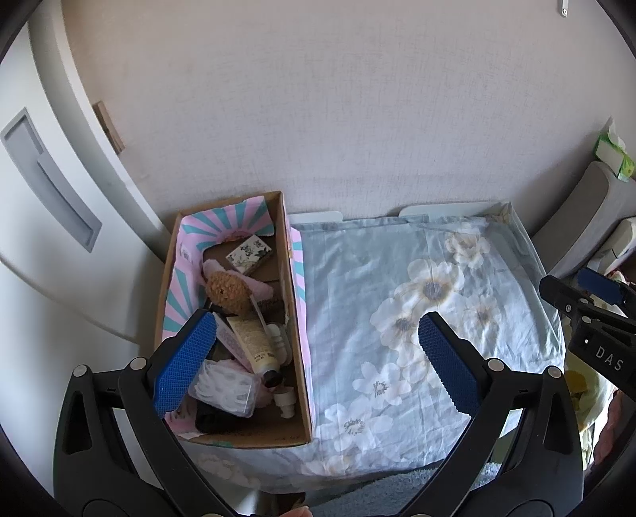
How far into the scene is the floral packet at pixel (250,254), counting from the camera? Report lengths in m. Around 0.39m.
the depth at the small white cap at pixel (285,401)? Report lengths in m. Around 0.27m.
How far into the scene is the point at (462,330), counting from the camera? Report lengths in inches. Around 14in.
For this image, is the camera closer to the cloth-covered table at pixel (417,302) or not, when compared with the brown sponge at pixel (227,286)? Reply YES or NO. NO.
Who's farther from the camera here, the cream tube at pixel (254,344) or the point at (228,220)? The point at (228,220).
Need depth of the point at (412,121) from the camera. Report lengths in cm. Around 29cm.
